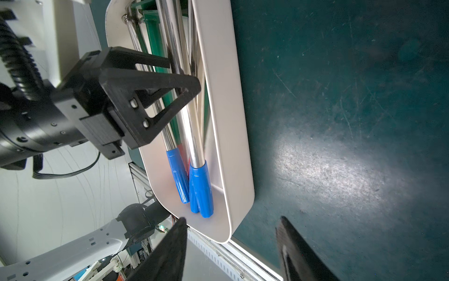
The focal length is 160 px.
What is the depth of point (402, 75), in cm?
13.3
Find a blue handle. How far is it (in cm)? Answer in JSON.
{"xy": [175, 160], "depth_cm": 32.0}
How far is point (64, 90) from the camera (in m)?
0.124
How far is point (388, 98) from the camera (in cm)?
14.2
